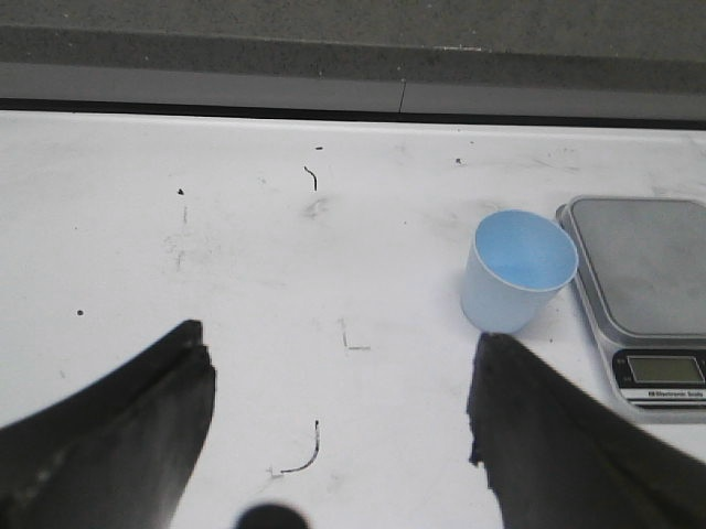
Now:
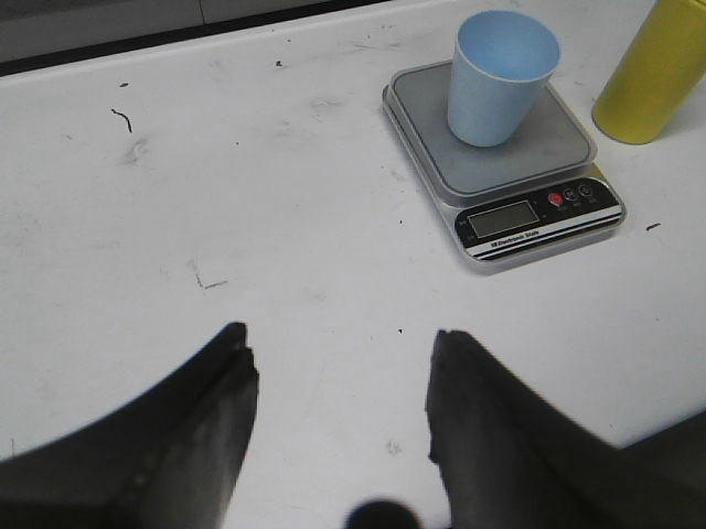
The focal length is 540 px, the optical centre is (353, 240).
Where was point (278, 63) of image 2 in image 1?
[458, 160]
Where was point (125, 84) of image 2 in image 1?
[320, 147]
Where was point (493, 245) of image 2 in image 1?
[651, 394]
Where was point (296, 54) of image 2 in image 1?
[476, 156]
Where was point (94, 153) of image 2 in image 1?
[281, 200]
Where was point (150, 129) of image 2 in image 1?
[332, 191]
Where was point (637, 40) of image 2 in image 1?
out of view
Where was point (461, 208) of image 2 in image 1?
[621, 346]
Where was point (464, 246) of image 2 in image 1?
[619, 386]
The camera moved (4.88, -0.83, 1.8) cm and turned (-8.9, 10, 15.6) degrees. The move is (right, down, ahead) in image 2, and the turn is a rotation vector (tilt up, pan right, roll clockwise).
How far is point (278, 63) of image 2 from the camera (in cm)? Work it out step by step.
In image 1: (458, 160)
Lens distortion: small
Without the rotation = (458, 160) rotated by (8.9, -10, -15.6) degrees = (328, 61)
Parallax in x = 328 − 278 = 50 px
Pixels from centre = 328 − 353 = -25 px
Depth = (focal length × move right − pixels from centre × move ahead) ÷ parallax = (540 × 4.88 − (-25) × 1.8) ÷ 50 = (2635.2 − (-45)) ÷ 50 = 2680.2 ÷ 50 = 53.6 cm
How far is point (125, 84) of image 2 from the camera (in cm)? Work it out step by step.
In image 1: (320, 147)
Lens distortion: small
Without the rotation = (320, 147) rotated by (8.9, -10, -15.6) degrees = (183, 81)
Parallax in x = 183 − 125 = 58 px
Pixels from centre = 183 − 353 = -170 px
Depth = (focal length × move right − pixels from centre × move ahead) ÷ parallax = (540 × 4.88 − (-170) × 1.8) ÷ 58 = (2635.2 − (-306)) ÷ 58 = 2941.2 ÷ 58 = 50.7 cm
